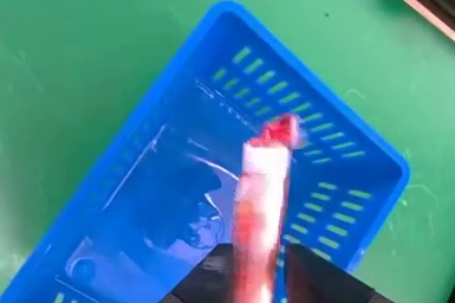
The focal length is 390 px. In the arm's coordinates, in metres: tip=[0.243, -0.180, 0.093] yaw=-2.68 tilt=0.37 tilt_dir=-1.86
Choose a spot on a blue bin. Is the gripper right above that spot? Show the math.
Blue bin: pixel (208, 213)
Where the gripper would land: (269, 267)
Gap right in the image ~ 0.004 m
Gap up in the image ~ 0.003 m
Image right, in the arm's axes = (cos(yaw), sin(yaw)) = (cos(-2.68), sin(-2.68)) = (-0.895, -0.445)
Image up, in the arm's axes = (-sin(yaw), cos(yaw)) = (0.445, -0.895)
Move = gap right * image right + gap up * image up = 0.004 * (-0.895, -0.445) + 0.003 * (0.445, -0.895) = (-0.002, -0.004) m
Goal = tip + move = (0.243, -0.180) + (-0.002, -0.004) = (0.241, -0.184) m
Length of the move = sqrt((-0.002)**2 + (-0.004)**2) = 0.004 m
Lined up (within 0.02 m)? 0.004 < 0.02, so yes
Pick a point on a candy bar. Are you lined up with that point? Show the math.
Candy bar: pixel (258, 244)
Where the gripper would land: (269, 267)
Gap right in the image ~ -0.006 m
Gap up in the image ~ 0.008 m
Image right, in the arm's axes = (cos(yaw), sin(yaw)) = (cos(-2.68), sin(-2.68)) = (-0.895, -0.445)
Image up, in the arm's axes = (-sin(yaw), cos(yaw)) = (0.445, -0.895)
Move = gap right * image right + gap up * image up = -0.006 * (-0.895, -0.445) + 0.008 * (0.445, -0.895) = (0.009, -0.004) m
Goal = tip + move = (0.243, -0.180) + (0.009, -0.004) = (0.252, -0.184) m
Length of the move = sqrt(0.009**2 + (-0.004)**2) = 0.010 m
Lined up (within 0.02 m)? 0.010 < 0.02, so yes
